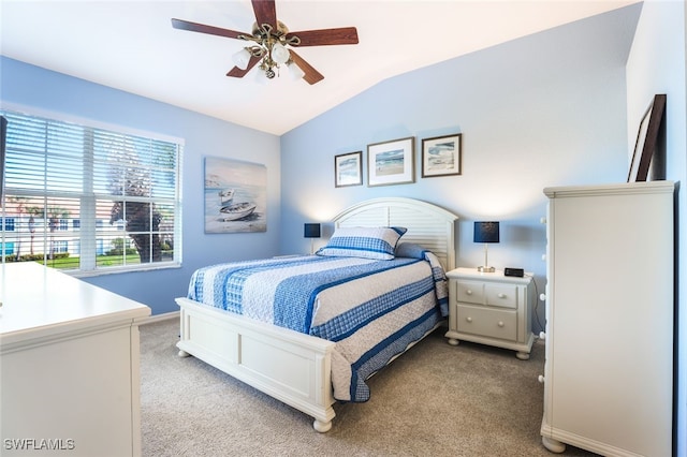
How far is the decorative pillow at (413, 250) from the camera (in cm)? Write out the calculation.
Edges: (396, 247), (427, 251)
Real span ≈ 34.0 cm
Apparent span = √((427 − 396)² + (251 − 247)²) = 31 px
Focal length ≈ 310 px
Depth = focal length × real span ÷ apparent span = 310 × 34.0 ÷ 31 = 340.0 cm
